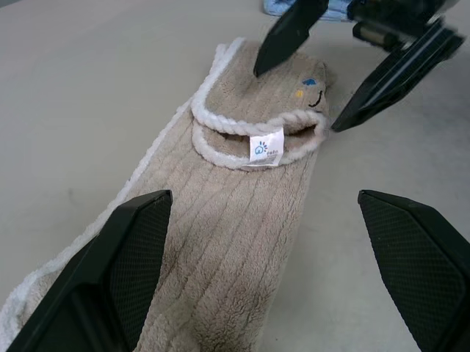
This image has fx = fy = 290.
Operator: Locate the white label in 3D relative to the camera. Output x, y, z in centimeters, where the axes are x right, y down, z forward.
Robot: (2.2, -1.9, 19.6)
Operator: Camera-frame coordinates of the small dark logo (x right, y down, z forward), in centimeters?
Robot: (6.7, -6.1, 23.4)
